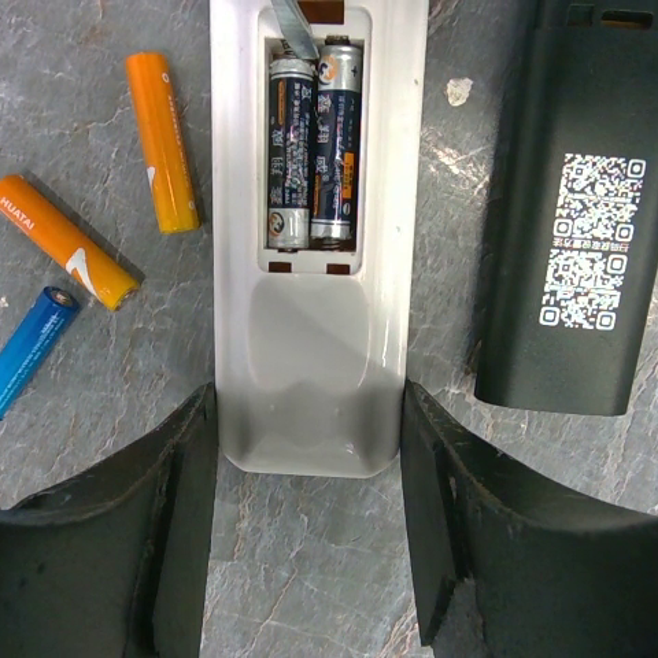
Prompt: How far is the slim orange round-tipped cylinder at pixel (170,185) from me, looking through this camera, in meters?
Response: 0.134 meters.

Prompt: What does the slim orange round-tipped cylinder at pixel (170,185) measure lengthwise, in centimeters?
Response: 4.2 centimeters.

